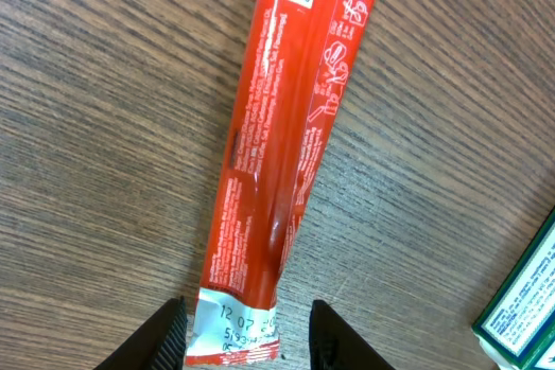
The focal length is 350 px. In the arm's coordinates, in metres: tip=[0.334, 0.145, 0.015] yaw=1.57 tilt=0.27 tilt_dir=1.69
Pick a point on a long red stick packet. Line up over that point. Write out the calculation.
Long red stick packet: pixel (306, 31)
Spot straight below the gripper: (239, 297)
Error right in the picture ~ 0.019 m
Error up in the picture ~ 0.072 m
Picture right, in the arm's axes = (cos(yaw), sin(yaw)) = (cos(1.57), sin(1.57)) = (0.001, 1.000)
Picture up, in the arm's axes = (-sin(yaw), cos(yaw)) = (-1.000, 0.001)
Move = error right * picture right + error up * picture up = 0.019 * (0.001, 1.000) + 0.072 * (-1.000, 0.001) = (-0.072, 0.019) m
New position = tip + move = (0.334, 0.145) + (-0.072, 0.019) = (0.262, 0.164) m
Distance to move = sqrt((-0.072)**2 + 0.019**2) = 0.074 m
Lined up before moving (within 0.02 m)? 0.074 >= 0.02, so no
